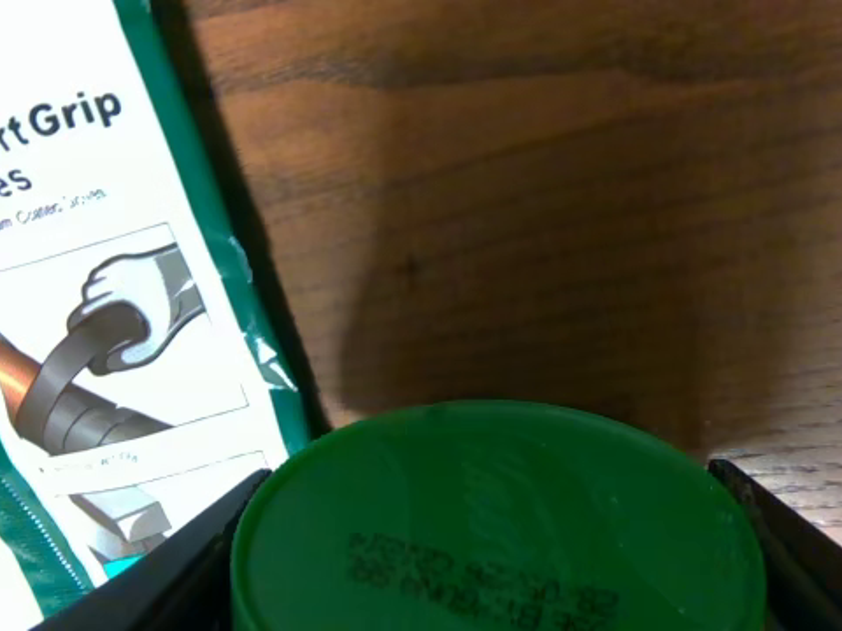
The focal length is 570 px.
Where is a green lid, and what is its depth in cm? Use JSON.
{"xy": [486, 516], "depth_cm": 7.0}
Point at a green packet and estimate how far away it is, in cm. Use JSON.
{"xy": [116, 402], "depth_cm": 11.4}
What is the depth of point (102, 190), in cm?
10.3
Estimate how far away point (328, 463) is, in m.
0.077
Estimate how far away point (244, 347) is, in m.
0.110
